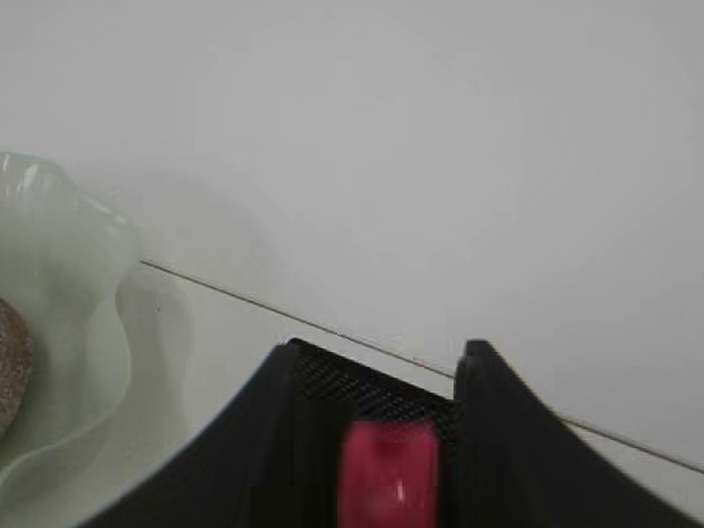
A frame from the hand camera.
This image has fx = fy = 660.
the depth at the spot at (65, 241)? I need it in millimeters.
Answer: 322
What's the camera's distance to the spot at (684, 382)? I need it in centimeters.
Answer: 28.7
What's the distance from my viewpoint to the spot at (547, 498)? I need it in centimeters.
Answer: 7.3
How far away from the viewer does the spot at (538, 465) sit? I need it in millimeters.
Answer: 79
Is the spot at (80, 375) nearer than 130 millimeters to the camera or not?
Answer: nope
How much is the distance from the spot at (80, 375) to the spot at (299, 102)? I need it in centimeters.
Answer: 22.2
